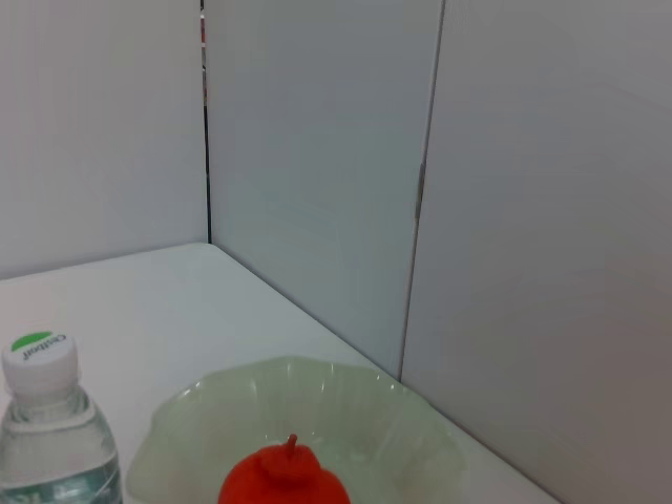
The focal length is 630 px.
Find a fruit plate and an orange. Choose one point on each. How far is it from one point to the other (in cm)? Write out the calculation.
Fruit plate: at (347, 411), depth ~ 51.2 cm
Orange: at (285, 478), depth ~ 38.8 cm
Offset in the image plane ~ 3.9 cm
Depth offset = 51.2 - 38.8 = 12.4 cm
Total distance = sqrt(offset in the image plane**2 + depth offset**2) = sqrt(3.9**2 + 12.4**2) = 13.0 cm
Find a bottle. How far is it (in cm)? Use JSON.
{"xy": [47, 431], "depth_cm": 30.8}
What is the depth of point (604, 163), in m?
0.392
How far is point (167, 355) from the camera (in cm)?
62.4
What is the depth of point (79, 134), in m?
0.742
